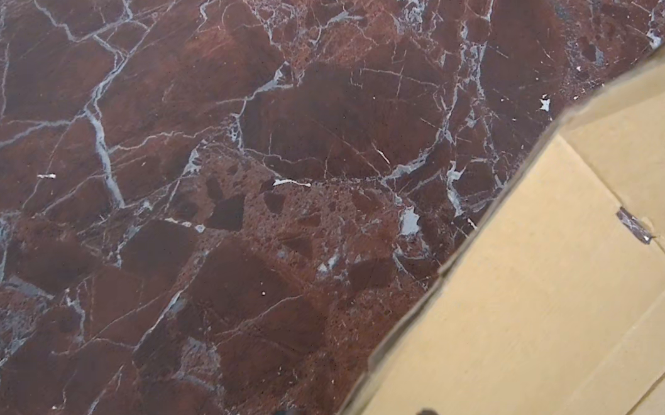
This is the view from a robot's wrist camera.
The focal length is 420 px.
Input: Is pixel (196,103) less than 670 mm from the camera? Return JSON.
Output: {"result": true}
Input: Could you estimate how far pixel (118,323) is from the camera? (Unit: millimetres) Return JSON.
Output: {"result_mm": 281}
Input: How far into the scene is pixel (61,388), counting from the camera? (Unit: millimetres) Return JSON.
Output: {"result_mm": 269}
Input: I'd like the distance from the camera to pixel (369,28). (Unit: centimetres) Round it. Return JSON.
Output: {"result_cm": 36}
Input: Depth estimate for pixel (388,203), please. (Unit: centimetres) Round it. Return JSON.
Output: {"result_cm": 31}
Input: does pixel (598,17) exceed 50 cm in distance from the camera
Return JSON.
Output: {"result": false}
